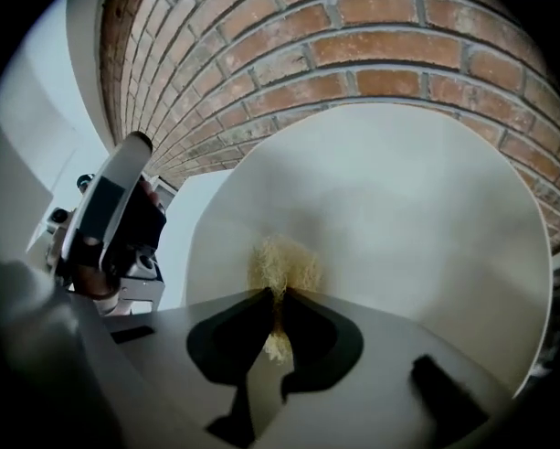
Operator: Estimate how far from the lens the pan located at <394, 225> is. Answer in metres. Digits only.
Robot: 0.144
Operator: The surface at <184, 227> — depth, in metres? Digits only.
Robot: 0.384
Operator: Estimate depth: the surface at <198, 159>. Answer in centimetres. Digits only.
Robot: 61.1
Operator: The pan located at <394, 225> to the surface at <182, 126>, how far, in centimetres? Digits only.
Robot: 71.5
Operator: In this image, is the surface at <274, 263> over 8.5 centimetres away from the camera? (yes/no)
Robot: yes
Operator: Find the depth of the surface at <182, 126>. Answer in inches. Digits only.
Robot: 16.2
